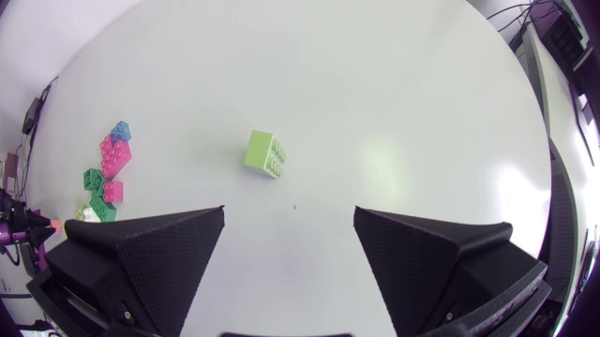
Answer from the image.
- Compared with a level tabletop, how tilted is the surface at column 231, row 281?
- 0 degrees.
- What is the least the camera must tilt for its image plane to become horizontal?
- 10 degrees.
